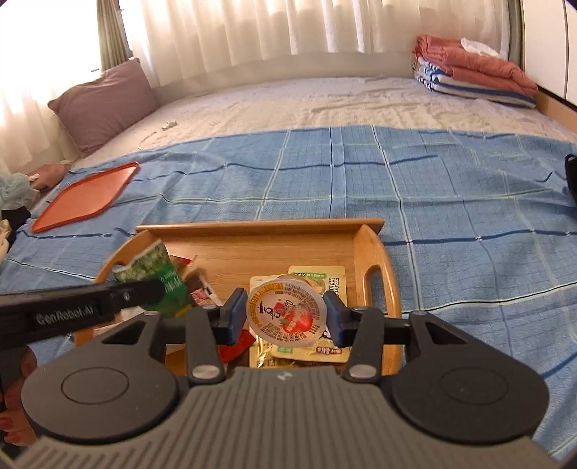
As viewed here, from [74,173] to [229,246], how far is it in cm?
91.2

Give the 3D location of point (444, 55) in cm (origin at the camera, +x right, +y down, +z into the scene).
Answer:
(63.4, -69.9, 76.5)

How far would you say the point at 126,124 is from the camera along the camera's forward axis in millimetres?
1206

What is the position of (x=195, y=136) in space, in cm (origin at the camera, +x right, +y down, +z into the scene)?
(-29.1, -30.2, 79.0)

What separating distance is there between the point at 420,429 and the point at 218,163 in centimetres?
59.4

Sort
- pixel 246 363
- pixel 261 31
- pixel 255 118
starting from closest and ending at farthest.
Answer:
pixel 246 363, pixel 255 118, pixel 261 31

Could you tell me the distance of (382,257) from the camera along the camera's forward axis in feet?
0.897

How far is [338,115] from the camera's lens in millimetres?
745

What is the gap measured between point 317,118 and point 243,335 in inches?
26.84

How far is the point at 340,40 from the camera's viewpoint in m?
1.098

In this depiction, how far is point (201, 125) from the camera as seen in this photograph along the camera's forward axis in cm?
88.8

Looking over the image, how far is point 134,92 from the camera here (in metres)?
1.222

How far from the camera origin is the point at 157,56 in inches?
49.32

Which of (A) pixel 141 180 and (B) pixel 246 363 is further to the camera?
(A) pixel 141 180

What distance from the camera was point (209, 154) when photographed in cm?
60.8

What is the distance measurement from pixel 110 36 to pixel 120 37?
3.04 inches

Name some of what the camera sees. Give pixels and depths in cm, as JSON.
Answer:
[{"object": "pillow", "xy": [105, 105], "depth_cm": 105.5}, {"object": "blue checked blanket", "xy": [433, 202], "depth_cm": 37.2}, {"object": "green packet", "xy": [155, 271], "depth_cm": 19.8}, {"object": "round jelly cup", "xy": [287, 314], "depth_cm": 12.8}, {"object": "orange tray", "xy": [87, 197], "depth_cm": 60.0}]
